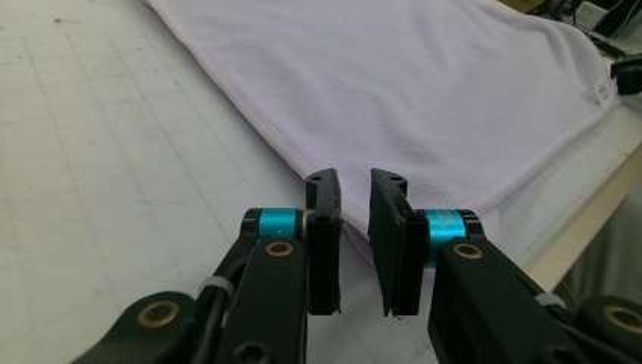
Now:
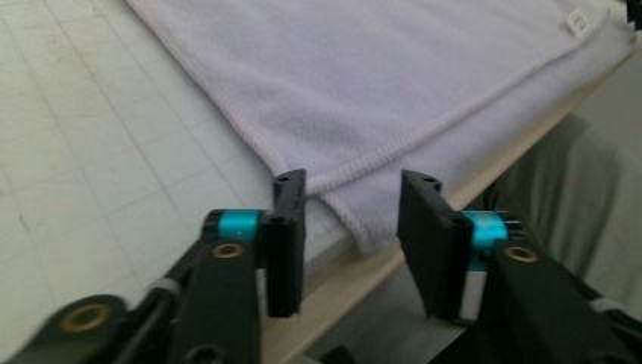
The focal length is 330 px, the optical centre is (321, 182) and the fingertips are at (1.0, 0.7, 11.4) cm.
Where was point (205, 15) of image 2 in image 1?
[274, 86]
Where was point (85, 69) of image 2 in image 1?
[171, 148]
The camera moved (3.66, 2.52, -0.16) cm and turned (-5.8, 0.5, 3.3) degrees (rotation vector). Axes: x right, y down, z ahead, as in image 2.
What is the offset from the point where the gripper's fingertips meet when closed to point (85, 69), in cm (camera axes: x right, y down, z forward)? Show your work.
In image 1: (171, 148)
Lens distortion: small
With the camera's turn undone = (171, 148) rotated by (5.8, -0.5, -3.3) degrees = (163, 123)
Shift in x = 163 - 85 = 78 px
Pixels from centre = 163 - 321 = -158 px
Depth = (focal length · move right - pixels from centre · move ahead) / shift = (330 · 3.66 - (-158) · (-0.16)) / 78 = (1207.8 - 25.28) / 78 = 1182.52 / 78 = 15.2 cm
Right of the camera = (x - centre x) · depth / focal length = (85 - 321) · 15.2 / 330 = -10.9 cm
Down from the camera = (y - centre y) · depth / focal length = (69 - 182) · 15.2 / 330 = -5.2 cm
From the fingertips = (right, down, depth) - fingertips = (-10.9, -5.2, 15.2) - (1.0, 0.7, 11.4) = (-11.9, -5.9, 3.8) cm
Between the fingers? no
